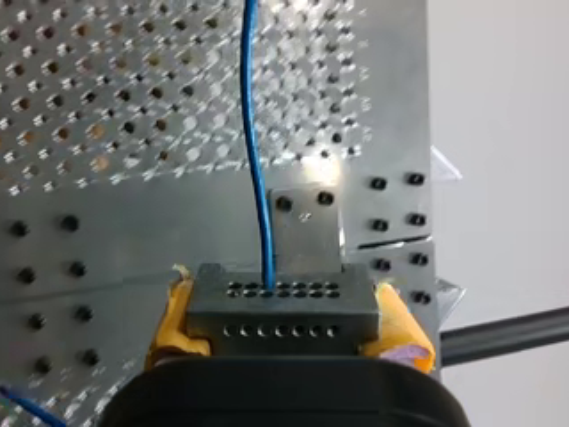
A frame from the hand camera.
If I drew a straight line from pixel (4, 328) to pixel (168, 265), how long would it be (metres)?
Approx. 0.109 m
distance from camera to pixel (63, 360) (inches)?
Approx. 13.7 in
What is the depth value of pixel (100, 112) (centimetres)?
Approx. 33.7 cm
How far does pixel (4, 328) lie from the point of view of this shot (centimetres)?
Approx. 33.8 cm
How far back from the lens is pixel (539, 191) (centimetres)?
Approx. 45.6 cm
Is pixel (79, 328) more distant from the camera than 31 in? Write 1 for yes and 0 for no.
0
